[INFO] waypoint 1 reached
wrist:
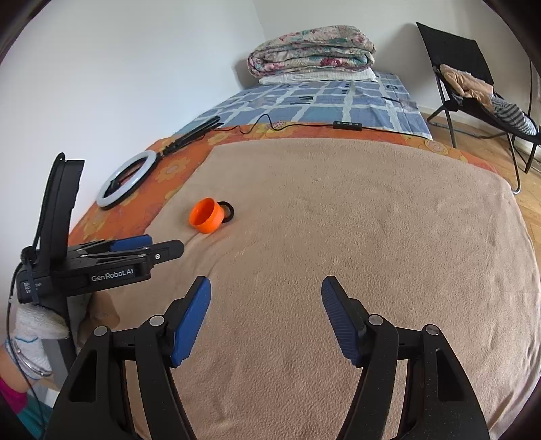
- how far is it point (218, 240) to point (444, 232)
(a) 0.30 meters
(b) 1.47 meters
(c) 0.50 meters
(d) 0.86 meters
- a
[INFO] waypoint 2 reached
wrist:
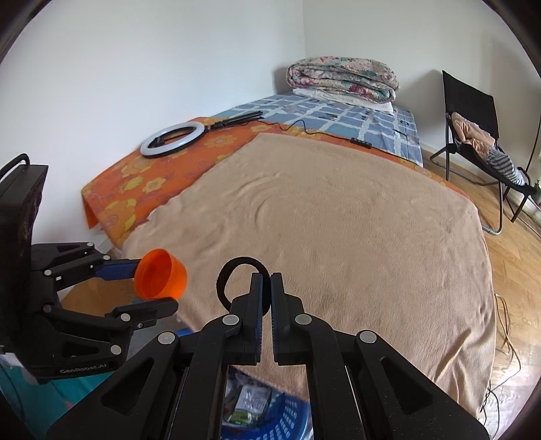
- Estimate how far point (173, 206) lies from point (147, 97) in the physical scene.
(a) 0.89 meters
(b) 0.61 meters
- b
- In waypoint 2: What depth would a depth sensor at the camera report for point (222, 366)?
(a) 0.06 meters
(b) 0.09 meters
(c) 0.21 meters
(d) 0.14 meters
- a
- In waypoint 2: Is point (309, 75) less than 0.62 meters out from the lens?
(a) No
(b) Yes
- a
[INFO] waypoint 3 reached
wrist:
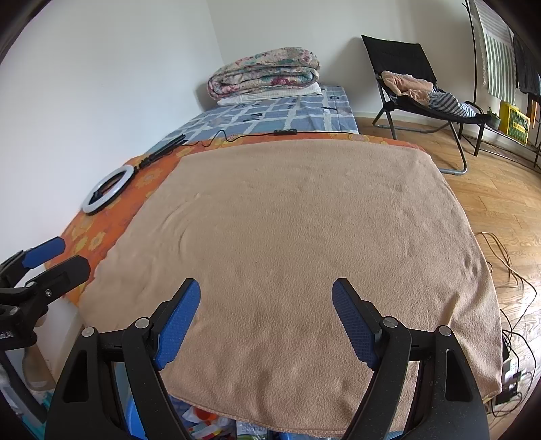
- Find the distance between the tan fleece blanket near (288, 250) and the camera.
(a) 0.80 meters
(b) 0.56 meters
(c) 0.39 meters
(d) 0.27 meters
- d
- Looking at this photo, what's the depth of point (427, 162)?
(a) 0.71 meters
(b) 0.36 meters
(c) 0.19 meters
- b
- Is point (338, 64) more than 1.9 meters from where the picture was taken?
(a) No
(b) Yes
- a
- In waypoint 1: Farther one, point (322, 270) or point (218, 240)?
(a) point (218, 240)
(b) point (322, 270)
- a
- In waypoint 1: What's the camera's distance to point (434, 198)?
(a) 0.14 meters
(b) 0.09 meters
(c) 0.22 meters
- c
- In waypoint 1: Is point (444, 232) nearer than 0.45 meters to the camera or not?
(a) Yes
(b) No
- a
